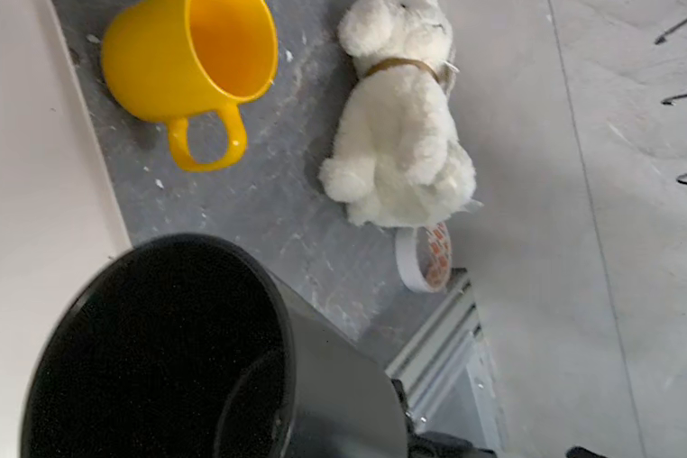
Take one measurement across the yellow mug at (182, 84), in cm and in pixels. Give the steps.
Physical span ≈ 11.0 cm
Edge pixels: (129, 111), (276, 38)
Span in pixels = √((276 - 129)² + (111 - 38)²) = 164 px
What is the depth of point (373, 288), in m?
0.63
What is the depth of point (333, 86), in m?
0.62
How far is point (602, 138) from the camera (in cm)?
66.7
